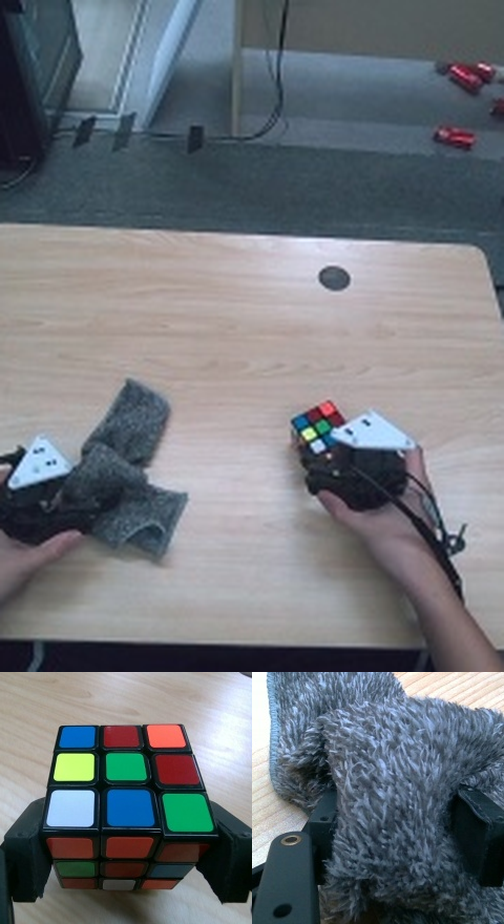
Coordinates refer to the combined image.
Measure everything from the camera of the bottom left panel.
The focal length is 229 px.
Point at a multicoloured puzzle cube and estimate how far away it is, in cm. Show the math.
Position in the image: (127, 777)
Opposite edges: (44, 807), (209, 807)
Size in the image = 209 − 44 = 165 px
Real size ≈ 5.3 cm
Depth = focal length × real size / size in the image = 229 × 5.3 / 165 = 7.4 cm
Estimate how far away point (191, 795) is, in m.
0.076
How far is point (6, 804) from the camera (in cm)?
14.8
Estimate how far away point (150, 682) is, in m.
0.241
